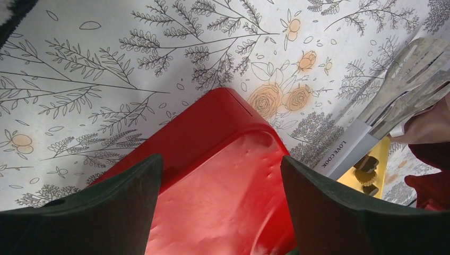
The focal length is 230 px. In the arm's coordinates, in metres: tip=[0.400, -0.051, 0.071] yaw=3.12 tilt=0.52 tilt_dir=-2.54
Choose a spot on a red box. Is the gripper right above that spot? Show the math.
Red box: at (222, 215)
Spot straight below the gripper: (222, 158)
Offset right in the image ≈ -0.001 m
Offset up in the image ≈ -0.054 m
Image right, in the arm's axes = (cos(yaw), sin(yaw)) = (cos(3.12), sin(3.12)) = (-1.000, 0.022)
Image up, in the arm's axes = (-sin(yaw), cos(yaw)) = (-0.022, -1.000)
Move = offset right · image right + offset up · image up = -0.001 · (-1.000, 0.022) + (-0.054) · (-0.022, -1.000) = (0.002, 0.054) m
Goal = tip + move = (0.400, -0.051) + (0.002, 0.054) = (0.402, 0.003) m
Length of the move = √(0.002² + 0.054²) = 0.054 m
Lined up (within 0.02 m)? 0.054 ≥ 0.02, so no
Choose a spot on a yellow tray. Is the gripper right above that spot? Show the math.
Yellow tray: at (380, 151)
Spot straight below the gripper: (222, 158)
Offset right in the image ≈ 0.281 m
Offset up in the image ≈ -0.116 m, after correcting for the viewing angle (in raw pixels, the point is above the landing spot)
Image right, in the arm's axes = (cos(yaw), sin(yaw)) = (cos(3.12), sin(3.12)) = (-1.000, 0.022)
Image up, in the arm's axes = (-sin(yaw), cos(yaw)) = (-0.022, -1.000)
Move = offset right · image right + offset up · image up = 0.281 · (-1.000, 0.022) + (-0.116) · (-0.022, -1.000) = (-0.278, 0.122) m
Goal = tip + move = (0.400, -0.051) + (-0.278, 0.122) = (0.122, 0.071) m
Length of the move = √((-0.278)² + 0.122²) = 0.304 m
Lined up (within 0.02 m)? 0.304 ≥ 0.02, so no
